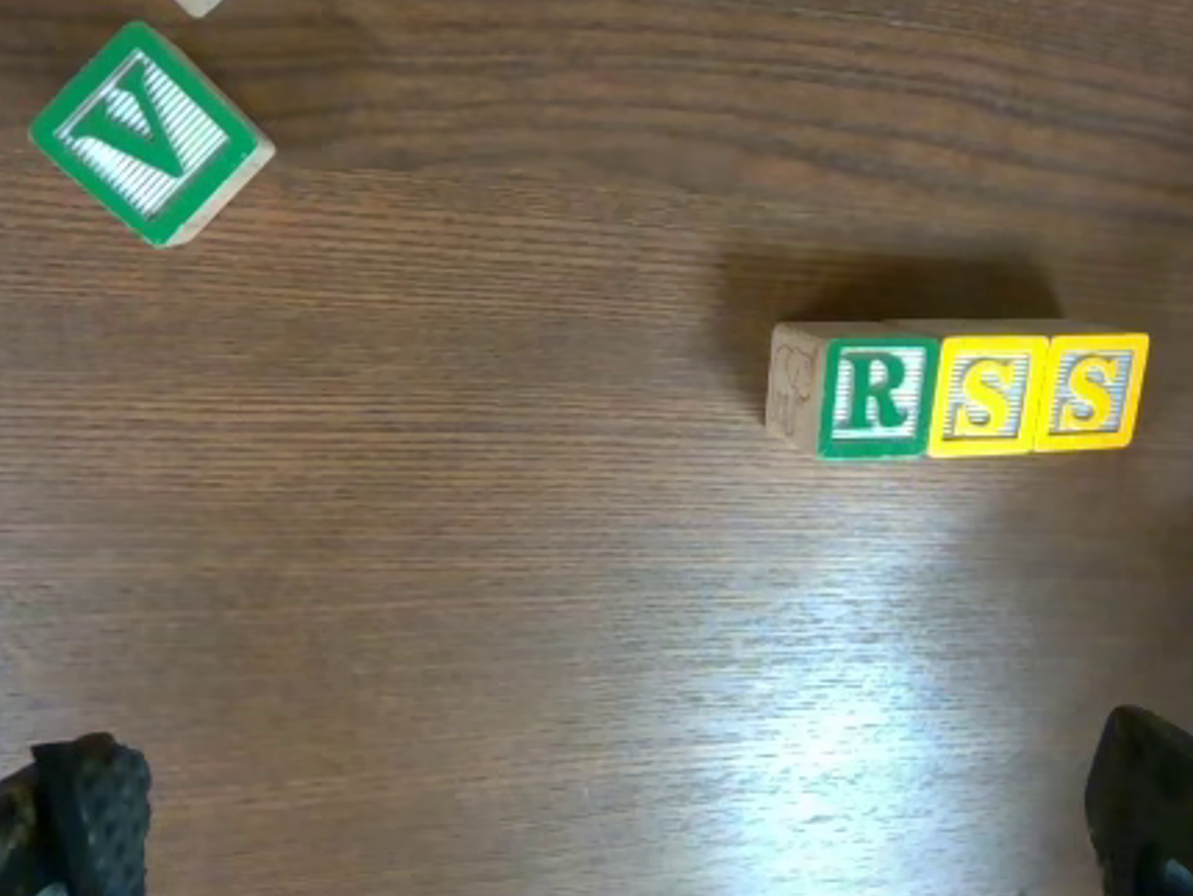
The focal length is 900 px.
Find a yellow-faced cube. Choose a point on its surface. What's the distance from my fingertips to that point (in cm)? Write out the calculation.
Where the fingertips would meet: pixel (579, 781), depth: about 9.5 cm
Yellow-faced cube: pixel (1097, 362), depth: about 22.9 cm
Forward = object depth - fingertip depth = 22.9 - 9.5 = 13.4 cm
Right of the fingertips: about 13.1 cm
Down from the fingertips: about -5.9 cm
Distance = sqrt(forward^2 + right^2 + down^2) = sqrt(13.4^2 + 13.1^2 + (-5.9)^2) = 19.6 cm
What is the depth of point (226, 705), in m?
0.236
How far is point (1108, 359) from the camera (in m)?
0.229
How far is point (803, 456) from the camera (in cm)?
25.3
